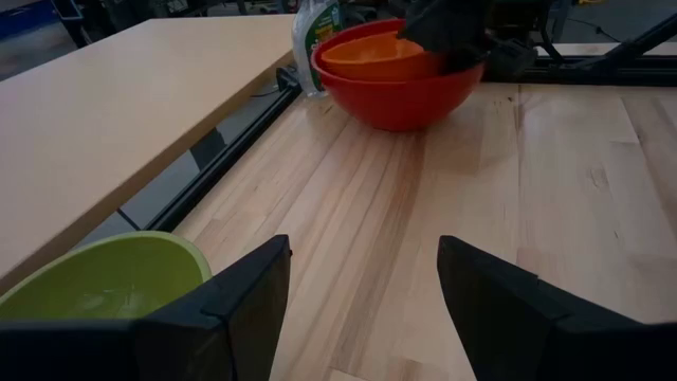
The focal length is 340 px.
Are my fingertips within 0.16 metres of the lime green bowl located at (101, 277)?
No
